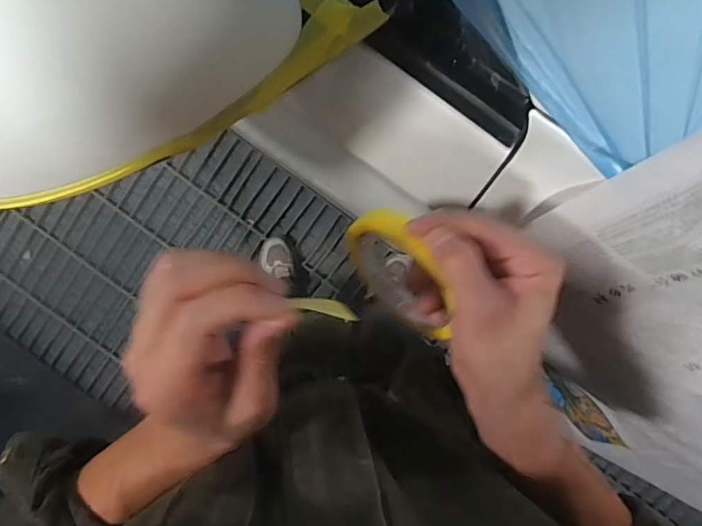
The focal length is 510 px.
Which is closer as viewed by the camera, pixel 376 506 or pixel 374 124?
pixel 376 506

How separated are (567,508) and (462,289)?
17.5cm

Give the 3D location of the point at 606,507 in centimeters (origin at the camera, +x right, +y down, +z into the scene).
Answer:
(16.3, 15.7, 33.7)

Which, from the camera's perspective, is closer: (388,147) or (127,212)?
(388,147)

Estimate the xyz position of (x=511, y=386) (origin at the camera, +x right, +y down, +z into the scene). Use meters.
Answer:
(0.089, 0.069, 0.293)

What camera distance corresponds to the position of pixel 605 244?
33.4 cm

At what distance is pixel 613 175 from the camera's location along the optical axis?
294 mm

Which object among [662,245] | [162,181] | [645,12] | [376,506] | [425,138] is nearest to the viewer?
[645,12]

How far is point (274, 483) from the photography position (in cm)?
29.9

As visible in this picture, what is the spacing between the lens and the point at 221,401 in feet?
0.780

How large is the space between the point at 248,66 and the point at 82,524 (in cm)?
28.1

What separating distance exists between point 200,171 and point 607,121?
127.5cm

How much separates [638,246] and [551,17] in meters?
0.158

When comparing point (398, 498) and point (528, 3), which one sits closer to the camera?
point (528, 3)

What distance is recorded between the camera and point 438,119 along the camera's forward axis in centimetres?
33.9

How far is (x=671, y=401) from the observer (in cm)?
42.8

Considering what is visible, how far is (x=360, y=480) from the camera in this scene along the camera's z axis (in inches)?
11.40

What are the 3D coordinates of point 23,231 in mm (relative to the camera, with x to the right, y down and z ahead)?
(-956, -93, 1440)

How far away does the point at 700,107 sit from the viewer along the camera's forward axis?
24.8cm

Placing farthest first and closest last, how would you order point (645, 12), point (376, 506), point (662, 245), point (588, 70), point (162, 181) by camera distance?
point (162, 181)
point (662, 245)
point (376, 506)
point (588, 70)
point (645, 12)

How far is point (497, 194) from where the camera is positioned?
13.98 inches

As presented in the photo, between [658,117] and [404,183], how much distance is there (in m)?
0.170

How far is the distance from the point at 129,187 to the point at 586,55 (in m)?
1.392
